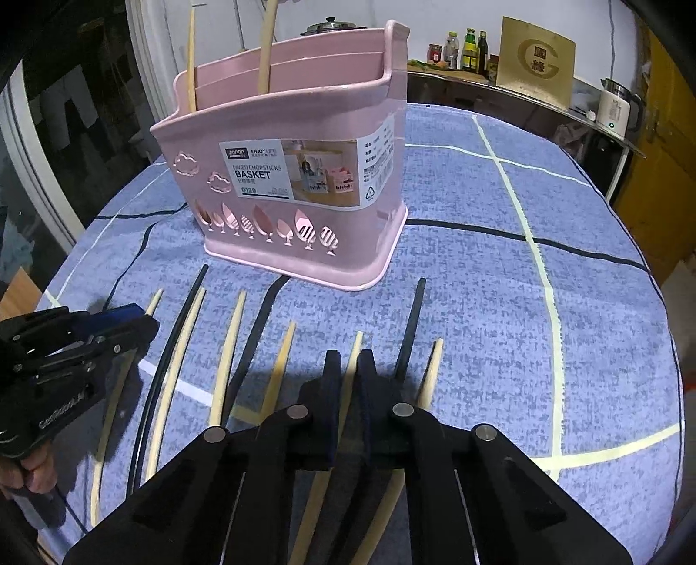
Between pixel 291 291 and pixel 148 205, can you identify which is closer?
pixel 291 291

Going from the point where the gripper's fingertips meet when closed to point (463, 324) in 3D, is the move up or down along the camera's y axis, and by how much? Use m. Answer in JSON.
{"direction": "up", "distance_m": 0.019}

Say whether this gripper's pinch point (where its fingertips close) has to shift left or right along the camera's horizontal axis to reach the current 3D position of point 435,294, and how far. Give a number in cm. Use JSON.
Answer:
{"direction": "right", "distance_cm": 4.9}

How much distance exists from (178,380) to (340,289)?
0.111m

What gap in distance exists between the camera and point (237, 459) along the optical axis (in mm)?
61

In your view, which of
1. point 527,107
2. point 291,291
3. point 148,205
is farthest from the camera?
point 527,107

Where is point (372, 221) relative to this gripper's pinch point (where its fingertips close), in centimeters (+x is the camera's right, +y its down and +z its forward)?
(1.2, -7.2, 0.1)

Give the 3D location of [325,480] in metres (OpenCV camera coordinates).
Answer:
(-0.009, 0.081, 0.094)

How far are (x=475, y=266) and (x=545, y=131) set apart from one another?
1377 mm

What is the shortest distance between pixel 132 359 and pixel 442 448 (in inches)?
7.42

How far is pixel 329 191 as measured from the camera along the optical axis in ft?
0.363

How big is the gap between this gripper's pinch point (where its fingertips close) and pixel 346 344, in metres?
0.011

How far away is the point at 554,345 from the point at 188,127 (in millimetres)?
230

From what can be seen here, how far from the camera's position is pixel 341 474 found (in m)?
0.095

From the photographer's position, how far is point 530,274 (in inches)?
5.77

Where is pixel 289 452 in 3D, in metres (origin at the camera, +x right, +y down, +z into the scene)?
(-0.016, 0.045, 0.064)

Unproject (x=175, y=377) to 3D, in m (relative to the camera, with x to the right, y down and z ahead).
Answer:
(-0.100, 0.050, 0.127)

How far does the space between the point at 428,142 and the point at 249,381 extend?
12.25 inches

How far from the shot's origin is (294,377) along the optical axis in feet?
0.411

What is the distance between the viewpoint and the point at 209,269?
0.576 feet

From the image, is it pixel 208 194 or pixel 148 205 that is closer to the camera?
pixel 208 194

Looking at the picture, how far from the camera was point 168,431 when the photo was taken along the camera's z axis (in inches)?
4.24

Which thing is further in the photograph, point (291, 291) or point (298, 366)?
point (291, 291)

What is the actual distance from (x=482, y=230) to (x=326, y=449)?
0.177 m

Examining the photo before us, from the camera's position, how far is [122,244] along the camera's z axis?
21.1 cm

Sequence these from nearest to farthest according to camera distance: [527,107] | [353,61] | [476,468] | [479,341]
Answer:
[476,468] < [353,61] < [479,341] < [527,107]

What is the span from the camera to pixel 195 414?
11.4cm
